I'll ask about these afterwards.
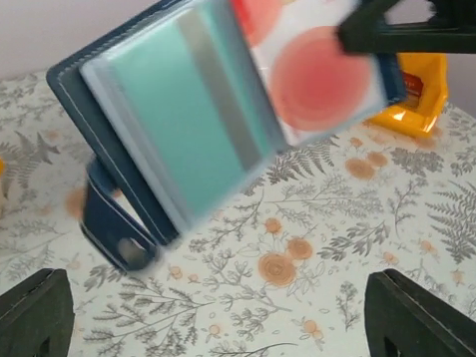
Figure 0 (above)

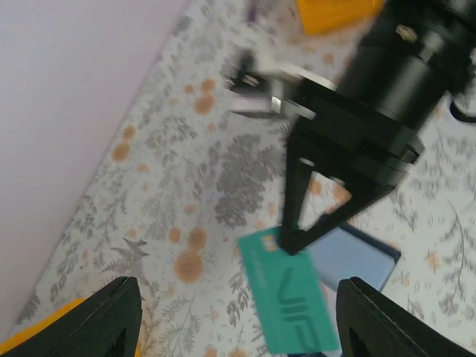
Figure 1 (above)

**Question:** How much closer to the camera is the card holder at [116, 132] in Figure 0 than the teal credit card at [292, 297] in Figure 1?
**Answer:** 0.035 m.

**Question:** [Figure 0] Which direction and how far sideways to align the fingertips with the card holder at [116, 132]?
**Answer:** 0.043 m left.

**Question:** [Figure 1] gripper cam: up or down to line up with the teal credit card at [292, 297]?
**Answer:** Down.

